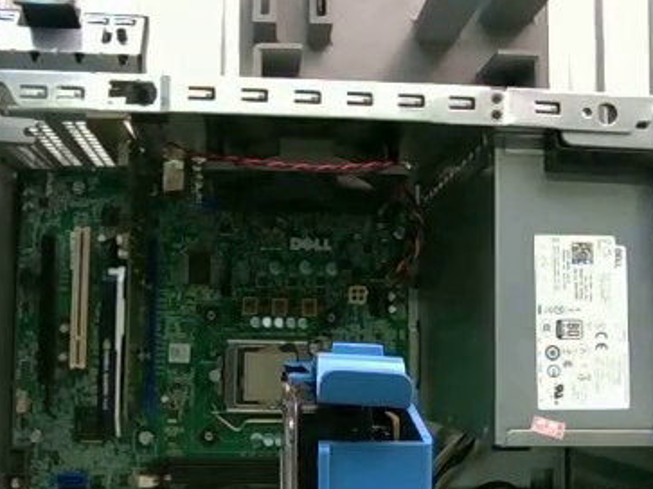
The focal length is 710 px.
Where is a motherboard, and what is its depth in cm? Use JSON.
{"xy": [173, 277], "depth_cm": 44.4}
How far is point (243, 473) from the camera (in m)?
0.437
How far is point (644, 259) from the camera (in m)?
0.319
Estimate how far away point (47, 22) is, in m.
0.334
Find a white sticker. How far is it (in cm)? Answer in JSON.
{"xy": [581, 268], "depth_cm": 31.7}
